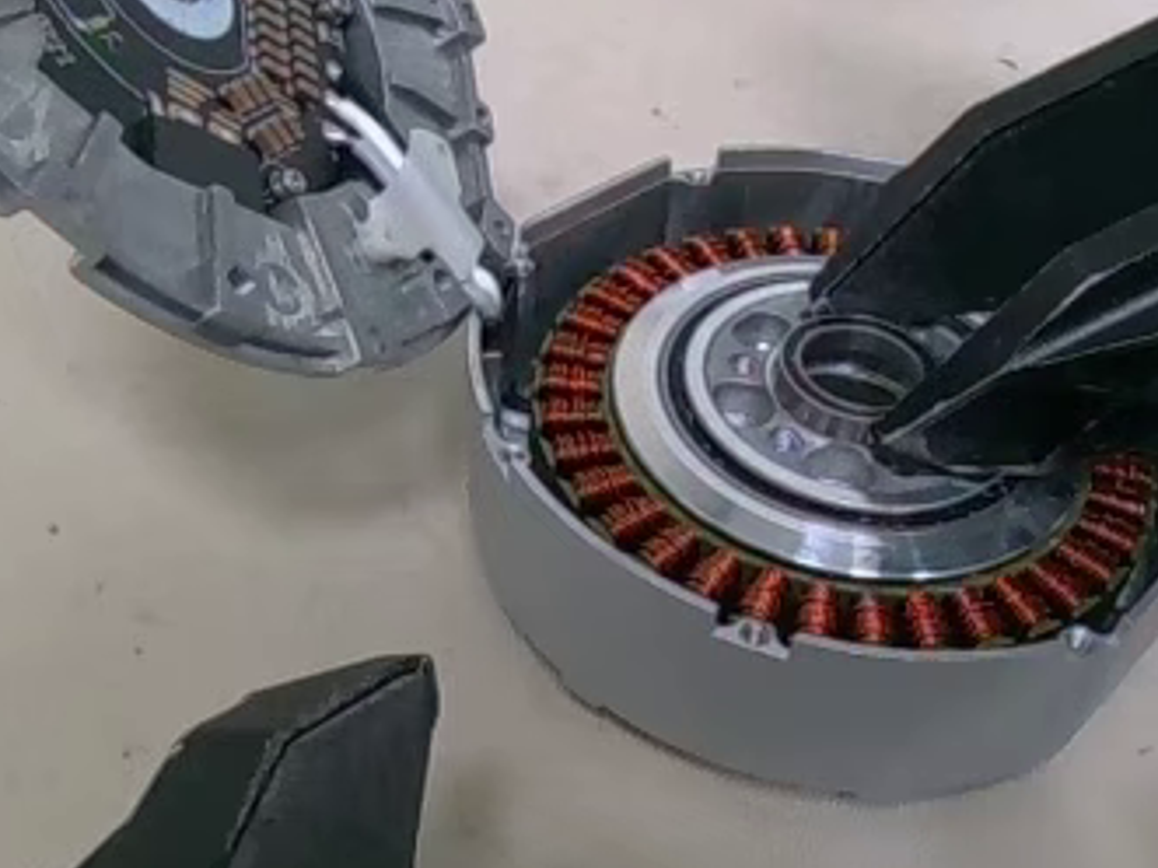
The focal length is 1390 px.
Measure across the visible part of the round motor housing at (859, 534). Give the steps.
True size ~ 7.5 cm
Edge pixels: (526, 268), (1086, 716)
Size in pixels = sqrt((1086 - 526)**2 + (716 - 268)**2) = 717 px
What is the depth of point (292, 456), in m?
0.15
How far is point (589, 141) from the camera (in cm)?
20.9
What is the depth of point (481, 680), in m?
0.14
